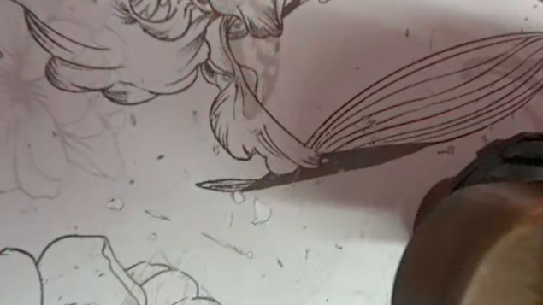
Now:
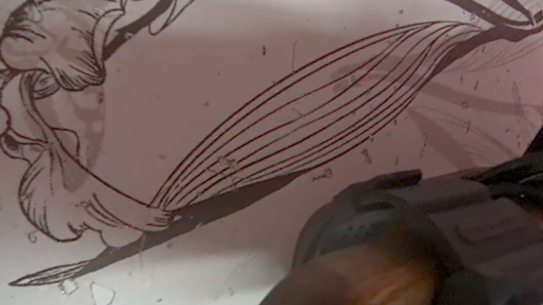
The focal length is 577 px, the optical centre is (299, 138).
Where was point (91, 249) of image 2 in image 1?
[257, 170]
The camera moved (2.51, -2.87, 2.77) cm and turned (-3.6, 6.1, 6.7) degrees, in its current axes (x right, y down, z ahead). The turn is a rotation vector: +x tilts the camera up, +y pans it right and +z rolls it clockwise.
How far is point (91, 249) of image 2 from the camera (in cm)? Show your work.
Same point in image 1: (257, 170)
Lens distortion: small, but non-square pixels can throw off triangulation
Depth ≈ 16.4 cm
